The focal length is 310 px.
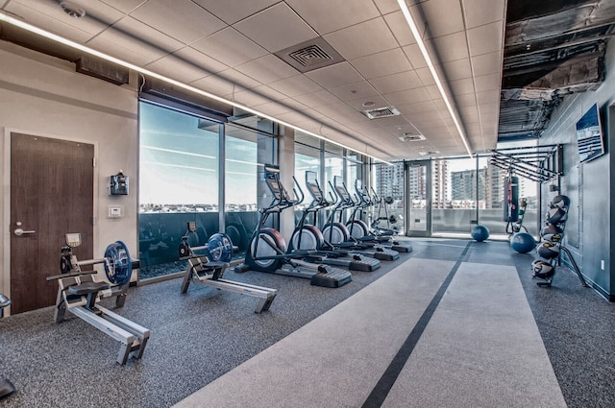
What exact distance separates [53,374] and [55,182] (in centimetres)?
264

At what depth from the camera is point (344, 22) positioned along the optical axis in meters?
3.18

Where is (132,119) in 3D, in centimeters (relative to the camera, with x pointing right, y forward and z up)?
(-270, 482, 130)

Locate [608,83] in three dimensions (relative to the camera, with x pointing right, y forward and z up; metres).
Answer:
(3.94, 4.09, 1.58)

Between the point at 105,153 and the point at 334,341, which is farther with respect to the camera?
the point at 105,153

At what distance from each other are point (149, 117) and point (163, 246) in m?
2.59

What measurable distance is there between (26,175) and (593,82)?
24.8 feet

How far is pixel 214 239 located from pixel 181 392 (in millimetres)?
2780

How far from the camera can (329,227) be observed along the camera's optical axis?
305 inches

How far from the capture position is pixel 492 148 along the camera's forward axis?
9492mm

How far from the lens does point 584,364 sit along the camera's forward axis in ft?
8.14

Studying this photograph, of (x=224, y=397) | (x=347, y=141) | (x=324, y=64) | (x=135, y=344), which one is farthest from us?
(x=347, y=141)

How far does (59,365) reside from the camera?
2.50 metres

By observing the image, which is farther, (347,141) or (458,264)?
(347,141)

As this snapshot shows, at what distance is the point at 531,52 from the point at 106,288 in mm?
6116

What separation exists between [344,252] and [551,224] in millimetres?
3594

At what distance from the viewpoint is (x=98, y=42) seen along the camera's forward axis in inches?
141

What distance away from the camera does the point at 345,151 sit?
10.8 meters

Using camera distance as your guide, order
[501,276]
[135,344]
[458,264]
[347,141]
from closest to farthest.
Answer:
[135,344] < [501,276] < [458,264] < [347,141]

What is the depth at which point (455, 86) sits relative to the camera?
4.94 m

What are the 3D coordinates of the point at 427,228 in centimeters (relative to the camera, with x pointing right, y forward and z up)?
(451, 1178, -91)

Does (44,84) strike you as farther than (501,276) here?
No

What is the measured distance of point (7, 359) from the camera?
8.48 ft
